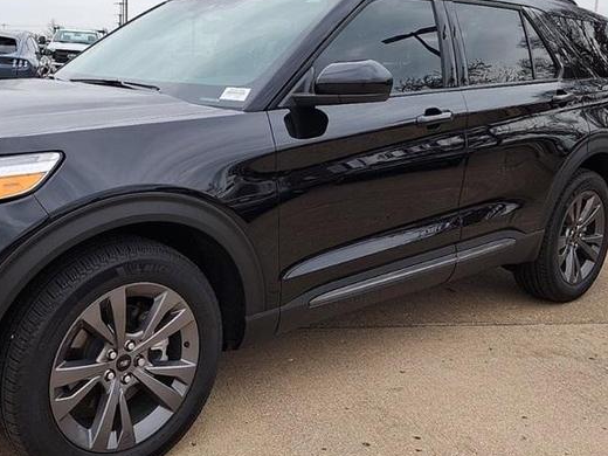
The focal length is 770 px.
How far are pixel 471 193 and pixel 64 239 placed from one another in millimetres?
2080

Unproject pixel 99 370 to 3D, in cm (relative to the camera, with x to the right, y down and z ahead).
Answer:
(-65, 45, 239)

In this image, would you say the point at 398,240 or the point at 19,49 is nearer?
the point at 398,240

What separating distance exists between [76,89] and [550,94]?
2.45 metres

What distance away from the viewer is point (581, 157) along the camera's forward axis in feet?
14.1

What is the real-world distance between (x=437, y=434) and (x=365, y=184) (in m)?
1.00

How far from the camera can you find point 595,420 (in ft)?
10.5

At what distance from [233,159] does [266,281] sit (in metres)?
0.48

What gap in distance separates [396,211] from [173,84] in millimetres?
1074

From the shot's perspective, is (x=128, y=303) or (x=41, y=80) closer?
(x=128, y=303)

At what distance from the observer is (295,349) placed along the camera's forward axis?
3.68 meters

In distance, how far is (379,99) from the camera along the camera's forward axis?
2.88m

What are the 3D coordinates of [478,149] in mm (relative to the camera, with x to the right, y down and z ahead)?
(804, -368, 3633)

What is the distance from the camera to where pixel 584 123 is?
4.32 metres

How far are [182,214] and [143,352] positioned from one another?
47 centimetres

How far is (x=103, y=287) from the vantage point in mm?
2335

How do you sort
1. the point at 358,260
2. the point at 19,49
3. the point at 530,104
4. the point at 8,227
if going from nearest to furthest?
the point at 8,227
the point at 358,260
the point at 530,104
the point at 19,49

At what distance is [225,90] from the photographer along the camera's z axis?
9.46ft

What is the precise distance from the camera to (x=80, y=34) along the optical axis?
89.3 feet

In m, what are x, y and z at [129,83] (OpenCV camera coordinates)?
(-0.74, -0.62, 3.20)

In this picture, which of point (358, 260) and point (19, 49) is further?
point (19, 49)

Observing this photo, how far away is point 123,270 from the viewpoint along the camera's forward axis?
2372 millimetres

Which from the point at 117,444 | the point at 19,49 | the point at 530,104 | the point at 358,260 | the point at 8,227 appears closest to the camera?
the point at 8,227
